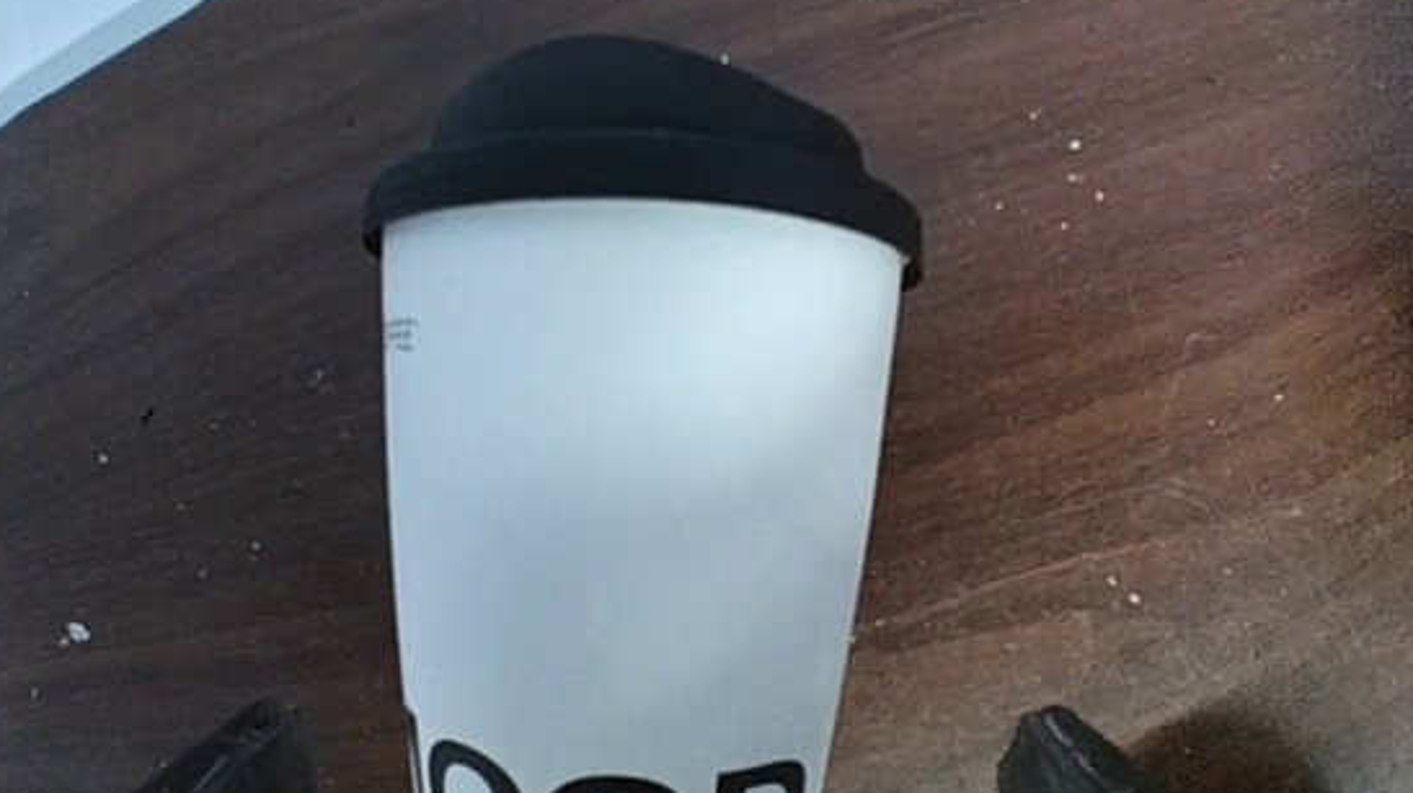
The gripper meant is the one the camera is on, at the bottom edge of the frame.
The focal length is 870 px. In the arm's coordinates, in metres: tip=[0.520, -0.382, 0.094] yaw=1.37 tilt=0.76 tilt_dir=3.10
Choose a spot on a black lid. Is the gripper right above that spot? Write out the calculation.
Black lid: pixel (579, 117)
Going straight down, the gripper lands at: (665, 761)
Gap right in the picture ≈ -0.009 m
Gap up in the picture ≈ 0.078 m
Picture right, in the arm's axes = (cos(yaw), sin(yaw)) = (cos(1.37), sin(1.37)) = (0.199, 0.980)
Picture up, in the arm's axes = (-sin(yaw), cos(yaw)) = (-0.980, 0.199)
Move = gap right · picture right + gap up · picture up = -0.009 · (0.199, 0.980) + 0.078 · (-0.980, 0.199) = (-0.078, 0.007) m
New position = tip + move = (0.520, -0.382) + (-0.078, 0.007) = (0.442, -0.375) m
Distance to move = √((-0.078)² + 0.007²) = 0.078 m
Lined up (within 0.02 m)? 0.078 ≥ 0.02, so no
